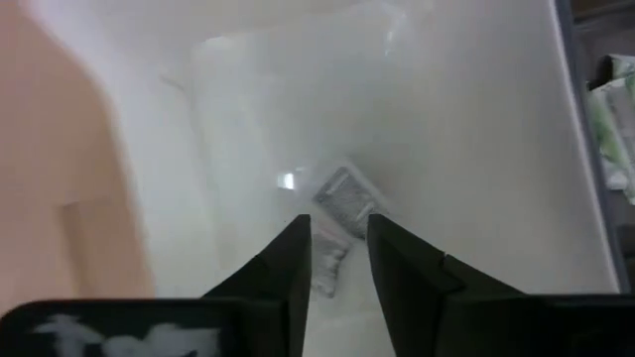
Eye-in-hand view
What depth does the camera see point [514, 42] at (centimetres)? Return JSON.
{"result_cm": 15.5}
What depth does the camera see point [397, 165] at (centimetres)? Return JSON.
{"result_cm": 16.0}
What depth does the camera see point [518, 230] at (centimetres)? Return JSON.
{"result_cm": 15.5}
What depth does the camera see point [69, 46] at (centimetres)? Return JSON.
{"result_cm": 17.1}
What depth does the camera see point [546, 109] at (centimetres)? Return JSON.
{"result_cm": 15.3}
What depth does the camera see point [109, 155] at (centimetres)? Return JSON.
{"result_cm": 17.1}
